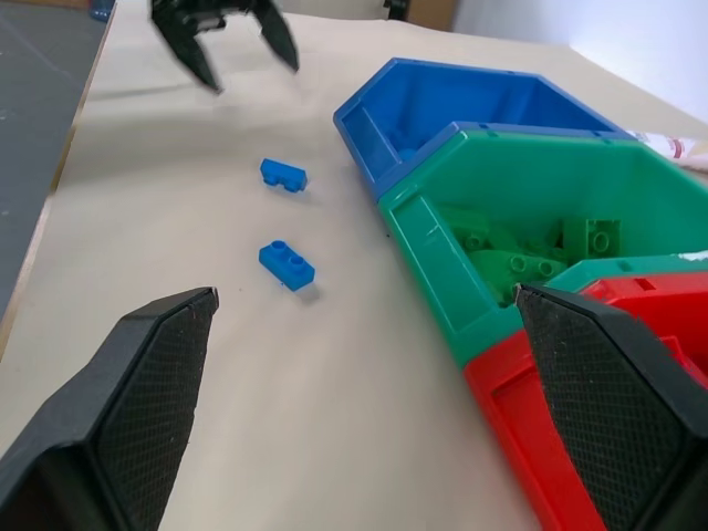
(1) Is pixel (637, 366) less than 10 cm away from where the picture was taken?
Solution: yes
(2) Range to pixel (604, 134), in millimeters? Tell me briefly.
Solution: The estimated depth of pixel (604, 134) from the camera is 281 mm.
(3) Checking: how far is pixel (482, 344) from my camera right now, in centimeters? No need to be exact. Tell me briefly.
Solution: The depth of pixel (482, 344) is 19 cm.
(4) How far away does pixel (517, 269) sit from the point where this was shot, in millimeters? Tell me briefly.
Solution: Measured from the camera, pixel (517, 269) is 236 mm away.
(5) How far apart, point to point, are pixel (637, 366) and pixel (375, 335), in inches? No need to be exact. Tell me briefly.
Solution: The distance from pixel (637, 366) to pixel (375, 335) is 6 in.
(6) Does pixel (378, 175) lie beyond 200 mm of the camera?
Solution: yes
